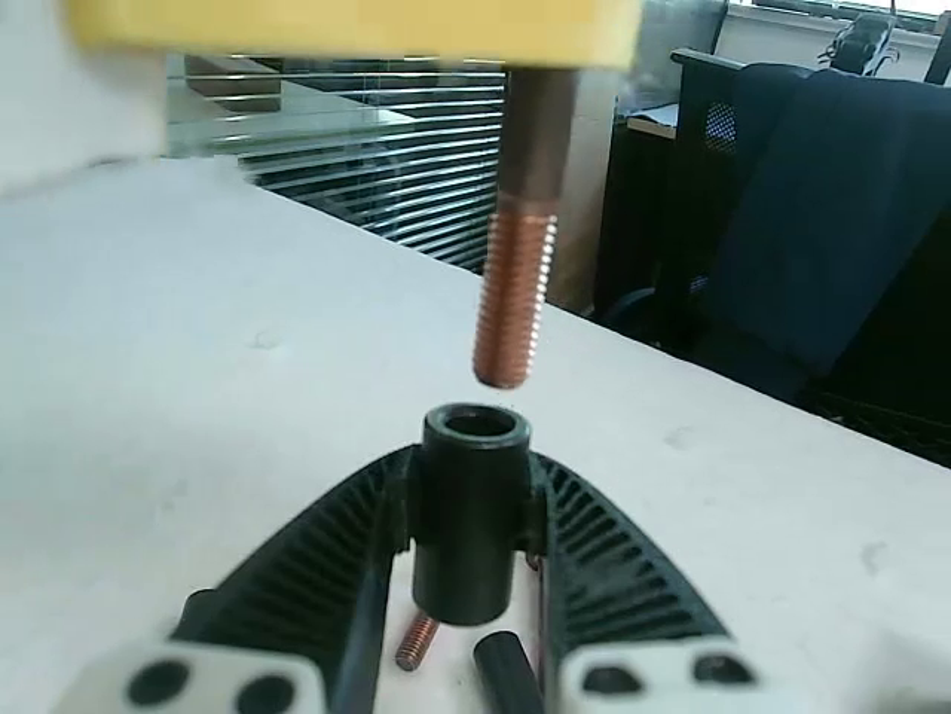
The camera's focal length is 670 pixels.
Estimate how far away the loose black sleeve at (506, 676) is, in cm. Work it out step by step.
True size ≈ 1.8 cm
Edges: (483, 684), (531, 669)
Size in pixels = √((531 - 483)² + (684 - 669)²) = 50 px
Distance = focal length · true size / size in pixels = 670 · 1.8 / 50 = 24.1 cm
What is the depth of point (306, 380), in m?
0.38
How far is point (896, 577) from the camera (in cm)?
32.7
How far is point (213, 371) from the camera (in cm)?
37.5
